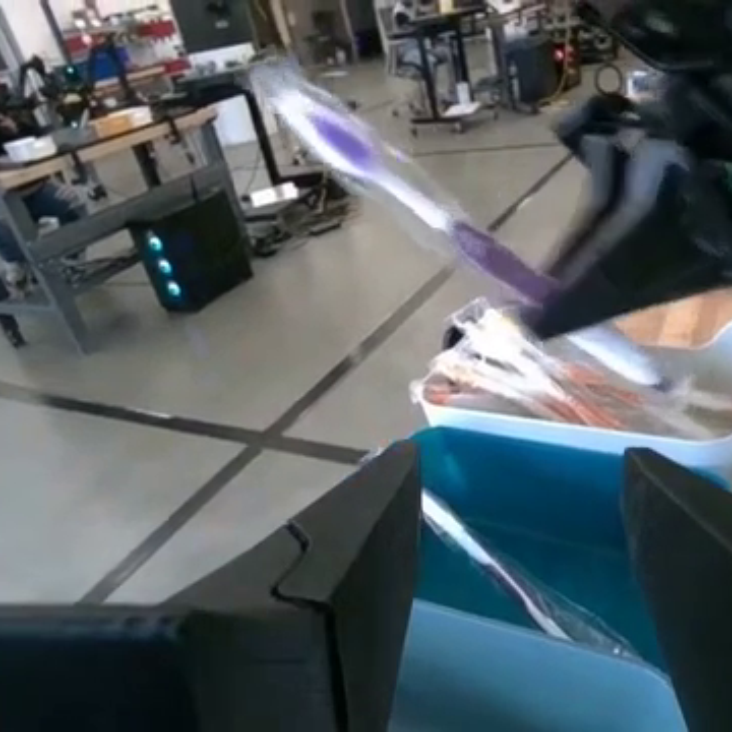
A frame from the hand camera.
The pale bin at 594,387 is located 0.32m from the end effector's fingertips.
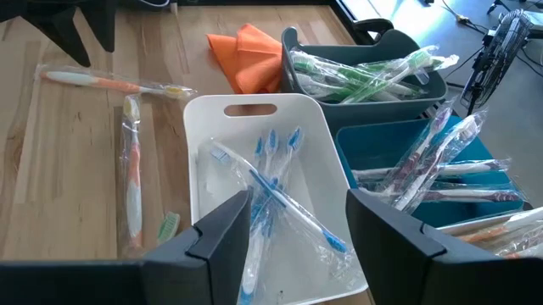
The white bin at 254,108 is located 0.22m from the end effector's fingertips.
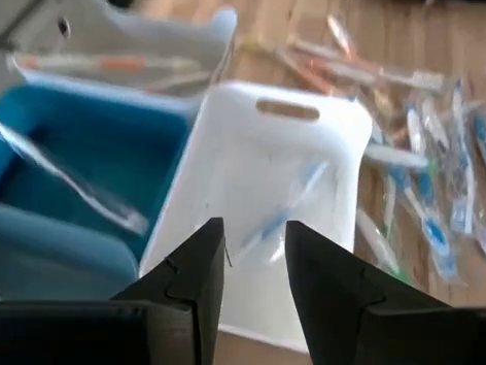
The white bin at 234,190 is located 0.22m from the end effector's fingertips.
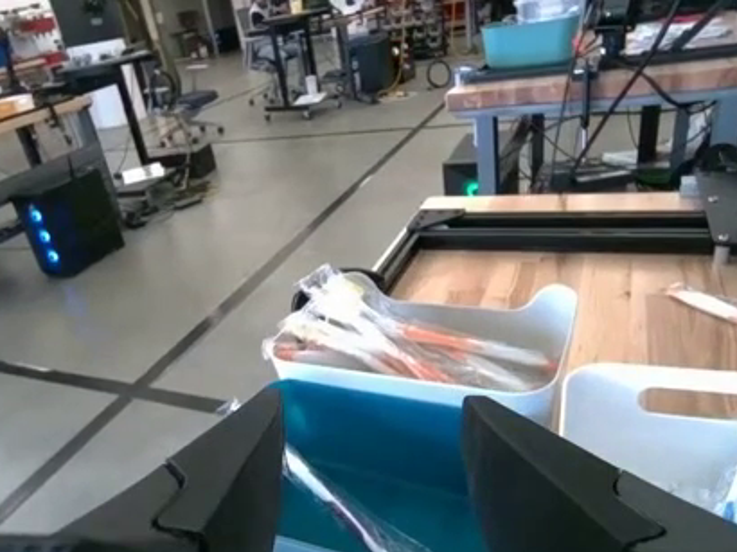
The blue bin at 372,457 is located 0.30m from the end effector's fingertips.
